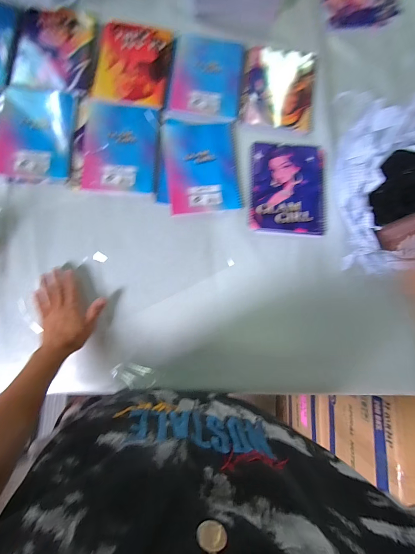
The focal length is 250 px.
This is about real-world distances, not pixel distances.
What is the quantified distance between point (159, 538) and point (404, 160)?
2.232 feet

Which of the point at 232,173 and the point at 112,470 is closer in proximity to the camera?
the point at 112,470

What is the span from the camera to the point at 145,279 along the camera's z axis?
48.9 centimetres

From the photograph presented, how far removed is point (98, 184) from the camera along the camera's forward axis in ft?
1.66

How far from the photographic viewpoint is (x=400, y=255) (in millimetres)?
523

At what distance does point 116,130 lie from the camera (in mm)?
520

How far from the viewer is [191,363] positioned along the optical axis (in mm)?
478

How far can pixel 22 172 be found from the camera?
0.49m

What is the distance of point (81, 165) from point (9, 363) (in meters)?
0.41

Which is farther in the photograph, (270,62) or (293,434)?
(270,62)

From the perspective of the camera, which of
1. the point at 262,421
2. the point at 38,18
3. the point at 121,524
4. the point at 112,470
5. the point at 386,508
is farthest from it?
the point at 38,18

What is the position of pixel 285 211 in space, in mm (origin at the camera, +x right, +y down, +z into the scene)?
(164, -137, 516)

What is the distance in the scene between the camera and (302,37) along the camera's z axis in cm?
58.0

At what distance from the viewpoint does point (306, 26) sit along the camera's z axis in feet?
1.92

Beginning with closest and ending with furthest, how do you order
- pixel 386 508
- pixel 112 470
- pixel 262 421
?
pixel 112 470 → pixel 386 508 → pixel 262 421

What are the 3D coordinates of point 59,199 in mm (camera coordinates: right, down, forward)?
(-299, -157, 499)

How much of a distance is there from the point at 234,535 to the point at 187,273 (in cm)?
39.1

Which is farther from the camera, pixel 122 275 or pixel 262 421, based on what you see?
pixel 122 275

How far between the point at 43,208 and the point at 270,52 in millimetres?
620

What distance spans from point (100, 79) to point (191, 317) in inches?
21.64

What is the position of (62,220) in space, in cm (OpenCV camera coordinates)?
(-29.2, -11.5, 49.5)

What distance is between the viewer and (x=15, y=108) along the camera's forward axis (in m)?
0.51

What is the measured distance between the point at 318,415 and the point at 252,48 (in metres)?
1.05
